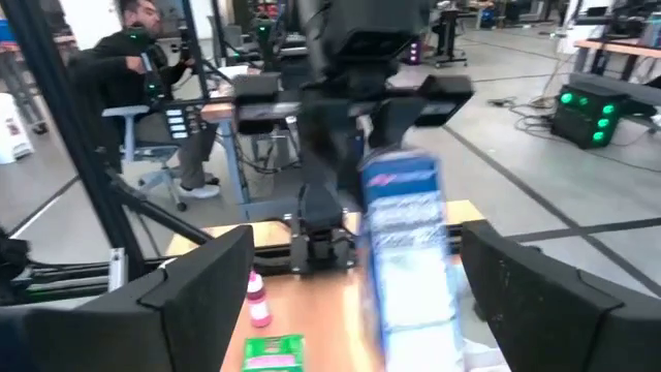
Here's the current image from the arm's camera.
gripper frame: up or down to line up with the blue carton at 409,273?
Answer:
In the gripper's frame, pointing straight at the blue carton at 409,273 requires the gripper to move down.
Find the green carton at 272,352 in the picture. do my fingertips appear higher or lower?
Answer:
In the picture, the fingertips appear higher than the green carton at 272,352.
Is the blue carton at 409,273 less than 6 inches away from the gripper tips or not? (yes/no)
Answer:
yes
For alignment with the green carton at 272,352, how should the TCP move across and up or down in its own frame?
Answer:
You'd move 3.1 inches to the left and 10.5 inches down.
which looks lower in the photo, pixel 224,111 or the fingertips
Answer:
The fingertips are lower in the photo.
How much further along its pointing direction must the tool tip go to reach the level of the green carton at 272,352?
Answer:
Close to 7.9 inches.
